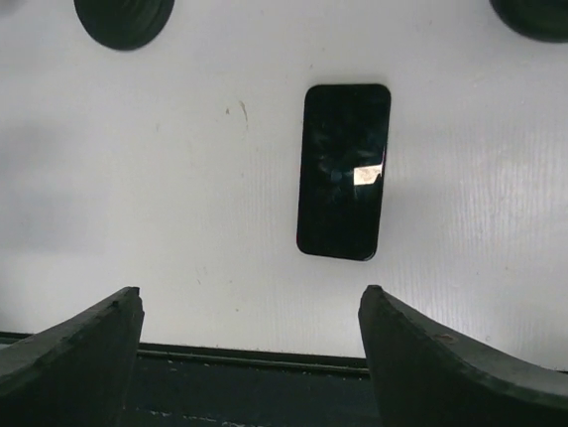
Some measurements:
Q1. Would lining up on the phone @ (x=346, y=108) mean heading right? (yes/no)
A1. Yes.

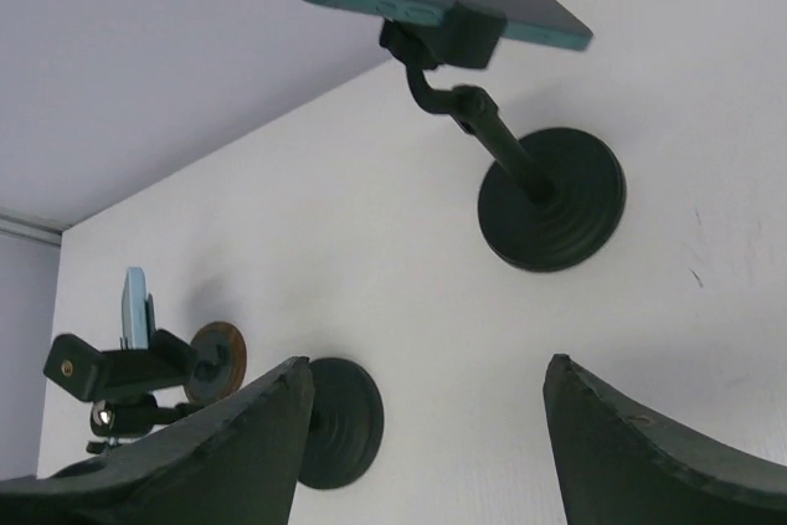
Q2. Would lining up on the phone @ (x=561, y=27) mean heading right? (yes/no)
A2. Yes.

